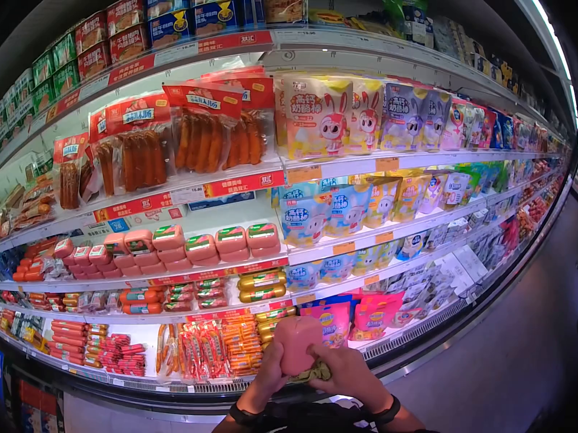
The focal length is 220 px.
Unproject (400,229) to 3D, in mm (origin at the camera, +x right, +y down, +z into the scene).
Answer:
(472, 57, 853)

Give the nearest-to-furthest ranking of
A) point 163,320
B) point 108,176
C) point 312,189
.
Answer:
point 108,176
point 312,189
point 163,320

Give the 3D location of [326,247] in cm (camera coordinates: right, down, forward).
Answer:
(13.7, 11.3, 79.9)

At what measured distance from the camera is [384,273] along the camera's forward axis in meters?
1.09

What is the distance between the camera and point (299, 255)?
780 millimetres

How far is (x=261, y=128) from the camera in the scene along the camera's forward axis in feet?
1.76

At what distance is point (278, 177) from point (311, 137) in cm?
12.9

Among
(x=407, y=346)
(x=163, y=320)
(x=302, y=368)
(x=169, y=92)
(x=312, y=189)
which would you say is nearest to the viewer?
(x=302, y=368)

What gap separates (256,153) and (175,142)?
212 millimetres

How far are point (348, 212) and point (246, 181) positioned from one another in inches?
14.99

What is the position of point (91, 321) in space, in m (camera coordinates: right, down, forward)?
(-1.150, 0.628, 0.807)

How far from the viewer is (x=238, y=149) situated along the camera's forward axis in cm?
53.1

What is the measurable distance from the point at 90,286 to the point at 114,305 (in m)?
0.24

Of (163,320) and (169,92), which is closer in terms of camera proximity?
(169,92)

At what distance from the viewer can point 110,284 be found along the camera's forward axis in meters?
0.67

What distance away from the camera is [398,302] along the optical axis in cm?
95.9

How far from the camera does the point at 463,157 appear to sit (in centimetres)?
66.7

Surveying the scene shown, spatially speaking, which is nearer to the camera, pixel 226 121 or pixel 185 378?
pixel 226 121

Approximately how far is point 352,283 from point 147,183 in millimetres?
983

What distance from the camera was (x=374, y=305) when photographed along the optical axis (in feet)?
3.16

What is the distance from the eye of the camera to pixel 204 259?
685 millimetres

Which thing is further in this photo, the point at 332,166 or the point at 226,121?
the point at 332,166

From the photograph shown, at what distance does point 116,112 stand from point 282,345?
64.2 centimetres
